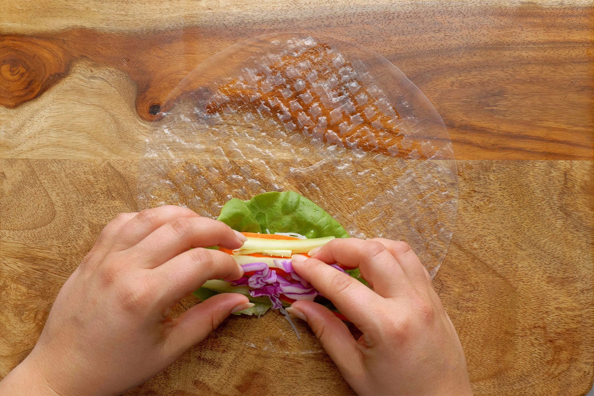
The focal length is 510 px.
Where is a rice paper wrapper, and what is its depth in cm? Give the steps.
Location: (306, 145)
Endpoints: (159, 115), (456, 179)
Span in pixels = √((456 - 159)² + (179 - 115)²) = 304 px
Real span ≈ 21.0 cm
Depth = focal length × real span / span in pixels = 510 × 21.0 / 304 = 35.2 cm
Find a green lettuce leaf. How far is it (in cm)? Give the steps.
Location: (281, 222)
Endpoints: (193, 293), (333, 218)
Span in pixels = √((333 - 193)² + (293 - 218)²) = 159 px
Real span ≈ 10.5 cm
Depth = focal length × real span / span in pixels = 510 × 10.5 / 159 = 33.7 cm
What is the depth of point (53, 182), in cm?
34.8
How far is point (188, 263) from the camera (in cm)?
27.6
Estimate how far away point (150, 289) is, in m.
0.271
